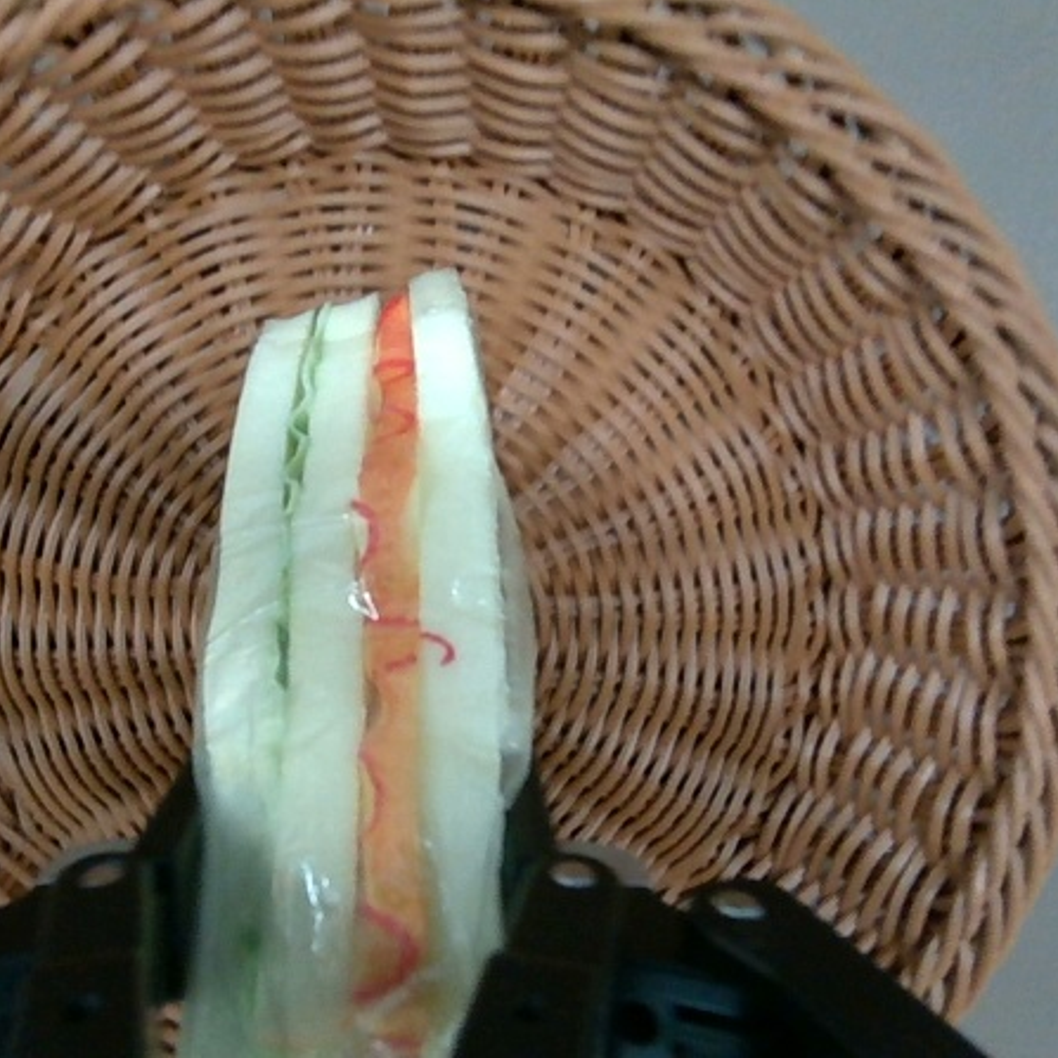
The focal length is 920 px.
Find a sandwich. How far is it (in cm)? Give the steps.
Location: (363, 704)
Edges: (204, 658), (532, 674)
Size in pixels = √((532 − 204)² + (674 − 658)²) = 328 px
Actual size ≈ 5.2 cm
Depth = focal length × actual size ÷ size in pixels = 920 × 5.2 ÷ 328 = 14.6 cm
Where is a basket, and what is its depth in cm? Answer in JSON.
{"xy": [805, 465], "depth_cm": 21.9}
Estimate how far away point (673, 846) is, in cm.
23.4
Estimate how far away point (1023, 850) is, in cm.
18.7
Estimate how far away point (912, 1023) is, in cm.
8.8
